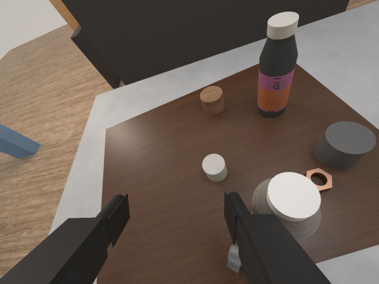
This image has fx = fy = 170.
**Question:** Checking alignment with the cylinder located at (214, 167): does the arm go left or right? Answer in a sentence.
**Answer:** Relative to the gripper, the cylinder located at (214, 167) is on the right.

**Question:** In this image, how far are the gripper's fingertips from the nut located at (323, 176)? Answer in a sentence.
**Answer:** The Euclidean distance from the gripper fingertips to the nut located at (323, 176) is 188 mm.

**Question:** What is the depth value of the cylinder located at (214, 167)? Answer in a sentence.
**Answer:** In camera coordinates, the cylinder located at (214, 167) has a depth of 238 mm.

